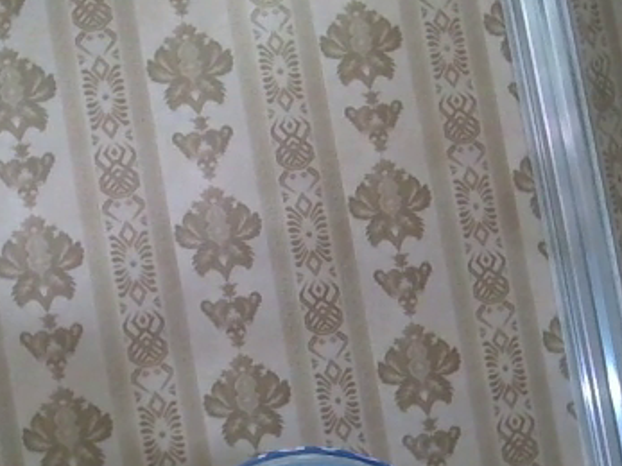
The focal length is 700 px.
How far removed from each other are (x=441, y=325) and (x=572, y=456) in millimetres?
156

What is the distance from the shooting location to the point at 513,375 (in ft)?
1.895

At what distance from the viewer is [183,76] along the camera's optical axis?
56.5 centimetres

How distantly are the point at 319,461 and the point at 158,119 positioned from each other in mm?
479

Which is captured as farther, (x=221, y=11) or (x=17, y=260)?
(x=221, y=11)

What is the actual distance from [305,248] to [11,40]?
28.5cm

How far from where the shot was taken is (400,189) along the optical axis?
22.82 inches

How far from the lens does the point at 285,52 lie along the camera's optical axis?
1.895ft

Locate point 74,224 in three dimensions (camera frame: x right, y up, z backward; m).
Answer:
(-0.186, 0.006, -0.544)

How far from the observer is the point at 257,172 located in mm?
566

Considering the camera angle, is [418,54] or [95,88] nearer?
[95,88]

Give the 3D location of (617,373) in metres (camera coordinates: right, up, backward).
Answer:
(0.241, -0.111, -0.550)

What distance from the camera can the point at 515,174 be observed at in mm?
592

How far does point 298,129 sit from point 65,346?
25.2 cm

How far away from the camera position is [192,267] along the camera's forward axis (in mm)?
553

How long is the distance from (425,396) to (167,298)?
22.3cm

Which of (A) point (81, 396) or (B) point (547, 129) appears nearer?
(A) point (81, 396)

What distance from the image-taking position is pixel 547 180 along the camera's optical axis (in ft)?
1.903

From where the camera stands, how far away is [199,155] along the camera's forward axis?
1.842 ft

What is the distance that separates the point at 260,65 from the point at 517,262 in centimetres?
26.6

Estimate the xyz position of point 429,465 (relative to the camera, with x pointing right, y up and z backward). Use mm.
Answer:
(96, -189, -562)
